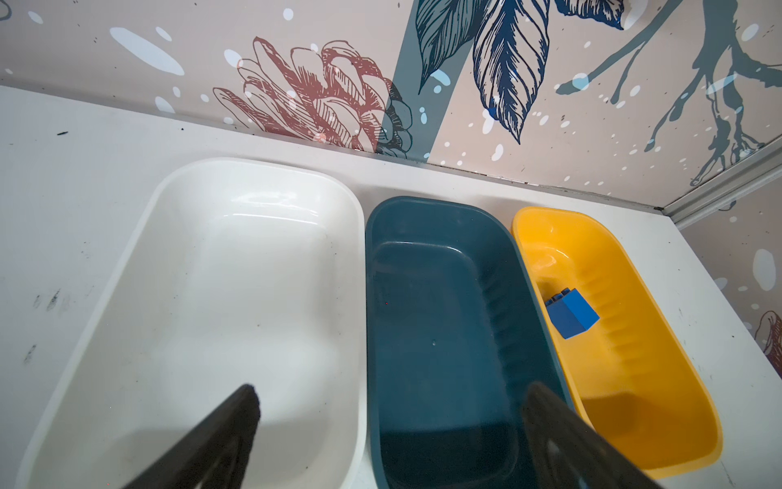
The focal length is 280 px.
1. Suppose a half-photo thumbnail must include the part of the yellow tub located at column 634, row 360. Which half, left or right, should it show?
Right.
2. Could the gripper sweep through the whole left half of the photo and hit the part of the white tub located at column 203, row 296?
Yes.
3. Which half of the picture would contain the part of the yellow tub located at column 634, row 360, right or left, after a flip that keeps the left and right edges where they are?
Right.
